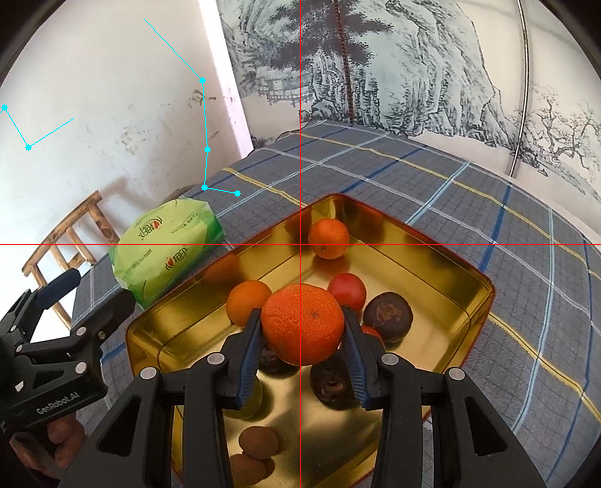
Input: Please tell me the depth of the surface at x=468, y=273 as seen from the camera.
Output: Maybe 141 millimetres.
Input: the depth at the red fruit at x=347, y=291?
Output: It's 169 millimetres away.
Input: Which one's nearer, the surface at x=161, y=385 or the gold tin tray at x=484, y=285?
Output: That would be the surface at x=161, y=385.
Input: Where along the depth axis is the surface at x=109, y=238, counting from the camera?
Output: The camera is 540 millimetres from the surface at x=109, y=238.
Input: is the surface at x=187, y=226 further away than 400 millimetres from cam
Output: no
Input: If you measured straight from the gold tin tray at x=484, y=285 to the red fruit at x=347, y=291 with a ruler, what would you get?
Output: That's roughly 108 millimetres.
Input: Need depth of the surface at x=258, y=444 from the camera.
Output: Estimated at 104 millimetres.
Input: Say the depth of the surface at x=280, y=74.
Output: Somewhere near 609 millimetres.
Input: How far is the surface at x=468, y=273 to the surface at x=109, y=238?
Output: ~833 millimetres
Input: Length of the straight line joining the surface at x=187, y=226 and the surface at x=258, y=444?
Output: Close to 224 millimetres.
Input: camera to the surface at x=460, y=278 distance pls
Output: Looks like 151 millimetres.
